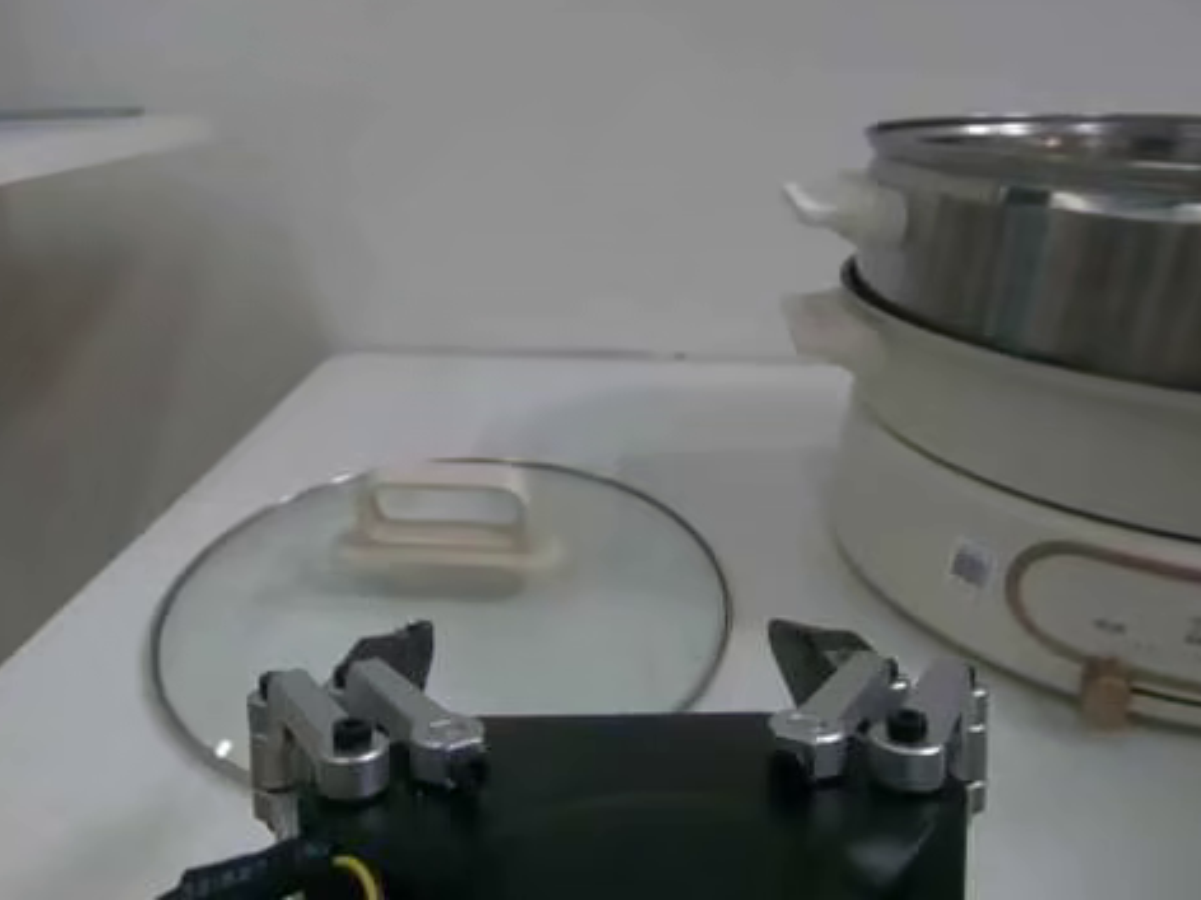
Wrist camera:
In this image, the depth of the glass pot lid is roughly 43.2 cm.
